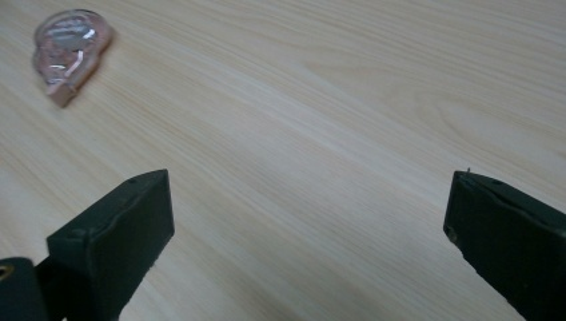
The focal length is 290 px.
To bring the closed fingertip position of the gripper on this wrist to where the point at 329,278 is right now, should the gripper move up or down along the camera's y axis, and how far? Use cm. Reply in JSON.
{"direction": "down", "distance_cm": 4.8}

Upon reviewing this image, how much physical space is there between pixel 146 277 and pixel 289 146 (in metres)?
0.098

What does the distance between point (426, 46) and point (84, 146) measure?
0.238 metres

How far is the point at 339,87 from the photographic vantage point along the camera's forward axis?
19.2 centimetres

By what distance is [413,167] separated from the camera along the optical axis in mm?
160

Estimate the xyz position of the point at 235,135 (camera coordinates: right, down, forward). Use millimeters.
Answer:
(-28, -15, 174)

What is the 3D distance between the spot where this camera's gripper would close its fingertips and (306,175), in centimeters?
4.7

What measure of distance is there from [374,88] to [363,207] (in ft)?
0.276

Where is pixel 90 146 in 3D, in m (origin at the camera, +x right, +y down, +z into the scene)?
(-0.115, -0.008, 0.172)

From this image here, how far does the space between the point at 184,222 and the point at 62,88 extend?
139 mm

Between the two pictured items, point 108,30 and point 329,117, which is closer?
point 329,117

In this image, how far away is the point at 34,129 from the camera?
0.180 m

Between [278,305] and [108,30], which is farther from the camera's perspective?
[108,30]

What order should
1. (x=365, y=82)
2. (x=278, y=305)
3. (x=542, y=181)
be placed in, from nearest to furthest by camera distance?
(x=278, y=305)
(x=542, y=181)
(x=365, y=82)

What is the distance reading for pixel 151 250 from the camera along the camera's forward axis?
0.076 metres

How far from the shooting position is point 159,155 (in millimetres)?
167

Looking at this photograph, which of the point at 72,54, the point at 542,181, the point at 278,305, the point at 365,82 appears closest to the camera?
the point at 278,305

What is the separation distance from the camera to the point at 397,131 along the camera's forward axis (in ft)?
0.567

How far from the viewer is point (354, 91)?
18.9 centimetres

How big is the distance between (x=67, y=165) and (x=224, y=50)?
0.126m

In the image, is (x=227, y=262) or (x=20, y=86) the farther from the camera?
(x=20, y=86)

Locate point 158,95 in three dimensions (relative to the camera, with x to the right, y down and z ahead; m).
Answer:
(-0.082, -0.043, 0.192)

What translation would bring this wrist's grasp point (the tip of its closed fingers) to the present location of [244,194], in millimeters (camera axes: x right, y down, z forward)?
(-29, 12, 42)

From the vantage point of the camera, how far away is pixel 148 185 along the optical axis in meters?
0.075

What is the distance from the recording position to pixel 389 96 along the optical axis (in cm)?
18.6

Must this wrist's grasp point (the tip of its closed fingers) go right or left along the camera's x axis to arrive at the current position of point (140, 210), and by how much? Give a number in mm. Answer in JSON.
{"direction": "left", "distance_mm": 43}

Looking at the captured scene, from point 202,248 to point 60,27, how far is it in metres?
0.226
